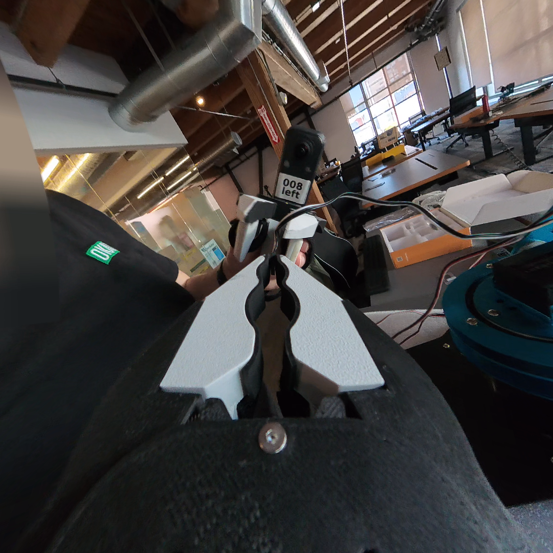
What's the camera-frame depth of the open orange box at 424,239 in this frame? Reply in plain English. In camera coordinates, the open orange box at 424,239 has a depth of 995 millimetres.
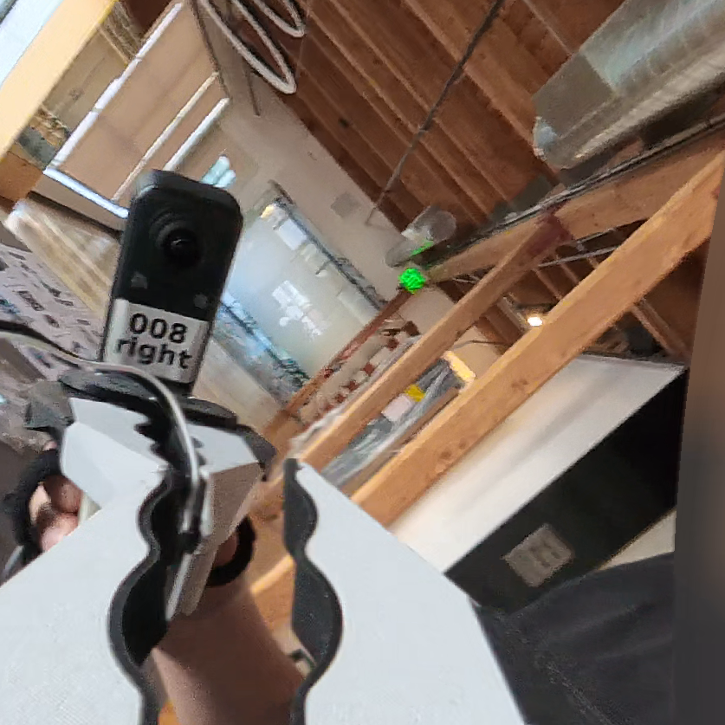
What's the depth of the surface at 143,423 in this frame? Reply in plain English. In camera coordinates, the surface at 143,423 has a depth of 223 millimetres.
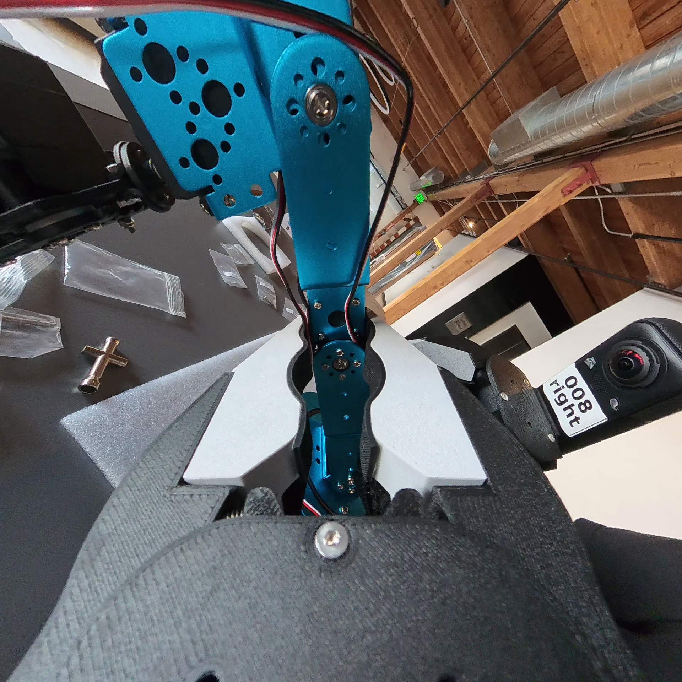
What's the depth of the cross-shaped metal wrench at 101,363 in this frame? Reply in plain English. In camera coordinates, the cross-shaped metal wrench at 101,363 has a depth of 197 millimetres.
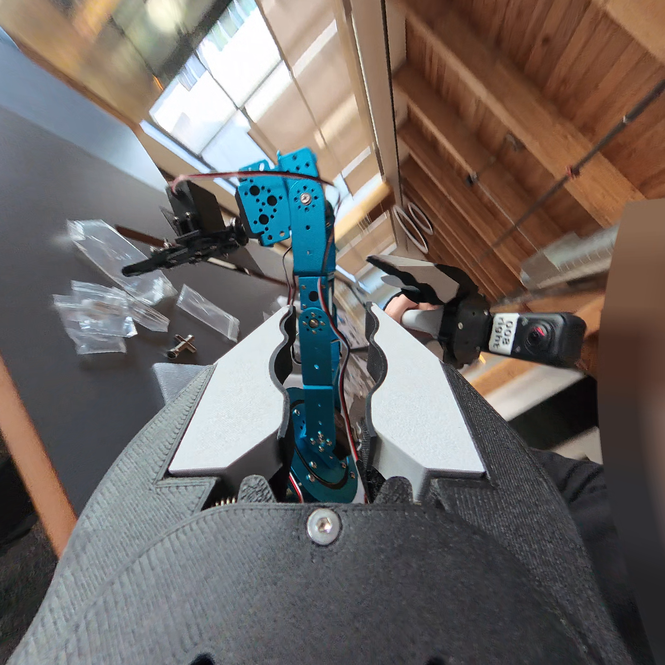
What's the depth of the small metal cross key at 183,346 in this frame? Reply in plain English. In camera coordinates, the small metal cross key at 183,346 has a depth of 310 millimetres.
